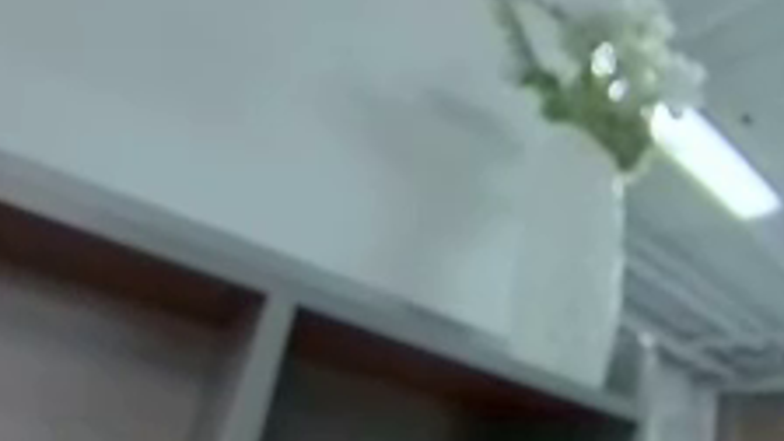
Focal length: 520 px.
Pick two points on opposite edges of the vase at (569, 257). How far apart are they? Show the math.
True size ≈ 7.0 cm
Edge pixels: (519, 252), (620, 263)
Apparent size = √((620 − 519)² + (263 − 252)²) = 102 px
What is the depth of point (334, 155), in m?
0.410
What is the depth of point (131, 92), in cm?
34.2
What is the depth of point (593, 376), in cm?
31.9
